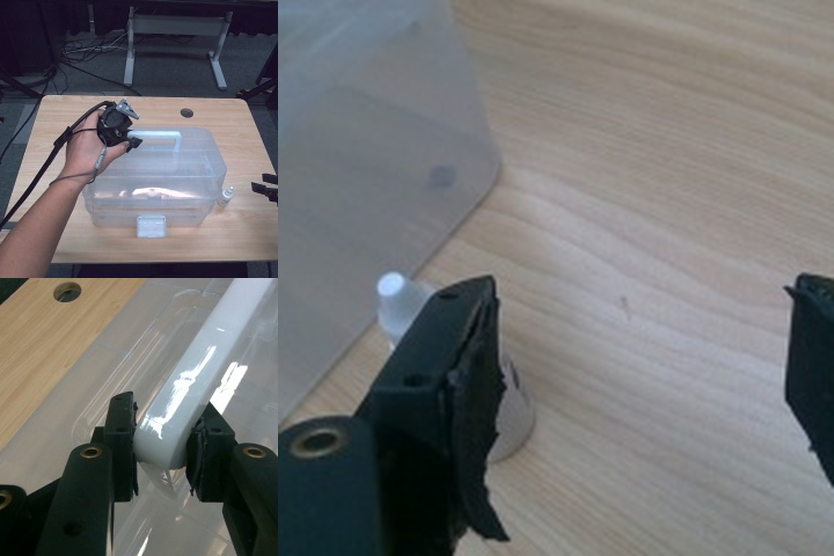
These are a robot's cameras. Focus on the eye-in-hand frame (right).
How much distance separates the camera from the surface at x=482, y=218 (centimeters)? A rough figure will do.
The surface at x=482, y=218 has a depth from the camera of 26 centimeters.

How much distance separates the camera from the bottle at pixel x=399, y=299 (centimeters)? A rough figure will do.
The bottle at pixel x=399, y=299 has a depth from the camera of 14 centimeters.

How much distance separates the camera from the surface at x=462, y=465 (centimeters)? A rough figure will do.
The surface at x=462, y=465 has a depth from the camera of 7 centimeters.

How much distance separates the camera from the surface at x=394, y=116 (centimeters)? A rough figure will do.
The surface at x=394, y=116 has a depth from the camera of 21 centimeters.

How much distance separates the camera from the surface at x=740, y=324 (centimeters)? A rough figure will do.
The surface at x=740, y=324 has a depth from the camera of 21 centimeters.

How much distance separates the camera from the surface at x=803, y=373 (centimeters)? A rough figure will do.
The surface at x=803, y=373 has a depth from the camera of 9 centimeters.

